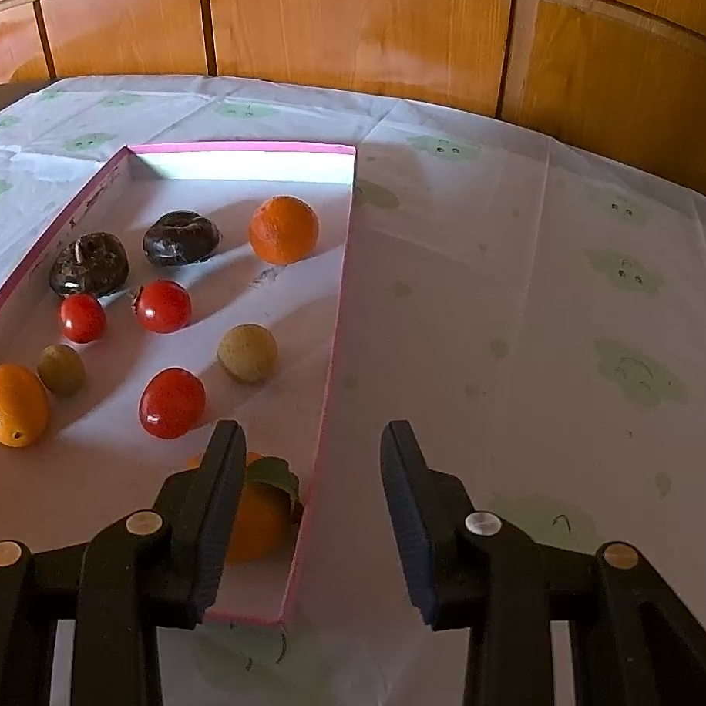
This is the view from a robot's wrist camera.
If the small yellow-green fruit seen at column 247, row 351 had been mistakenly moved to exactly where the yellow fruit seen at column 11, row 400 is, which way would it need to go back in the image, left or right?

right

If the frame were rotated by two half-turns, where would the red fruit seen at column 174, row 396 sit relative to the yellow fruit seen at column 11, row 400, right or left?

right

Moving the red fruit seen at column 174, row 396 away from the photo's centre by pulling: which side is the puller on, right or left?

left

